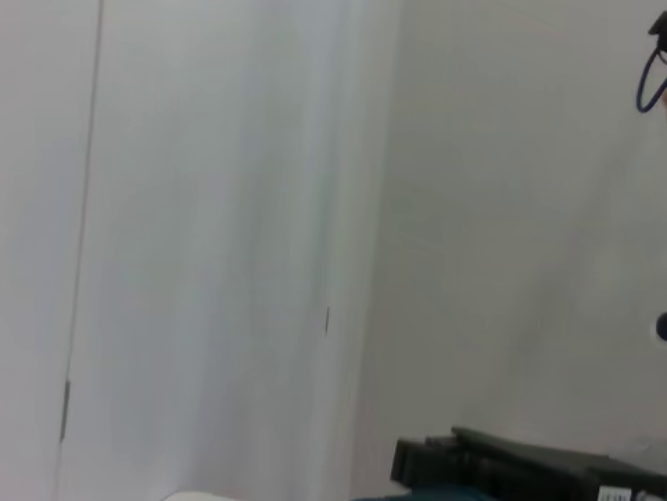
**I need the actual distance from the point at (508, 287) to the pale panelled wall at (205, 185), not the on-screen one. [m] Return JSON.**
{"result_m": 0.92}

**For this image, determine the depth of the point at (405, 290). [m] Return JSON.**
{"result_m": 1.61}

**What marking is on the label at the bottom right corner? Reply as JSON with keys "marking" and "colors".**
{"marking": "barcode-like vertical stripes", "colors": ["black", "white"]}

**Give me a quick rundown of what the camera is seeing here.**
Most of the view is a plain, pale white-grey surface with a thin vertical seam on the left and a change in shade near the middle. Some dark equipment-like objects sit along the bottom right, with a bit of something white and something blue at the bottom edge. A dark cable loops in at the upper right.

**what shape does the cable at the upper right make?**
It bends into a narrow, rounded loop.

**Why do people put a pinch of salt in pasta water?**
It seasons the pasta as it cooks.

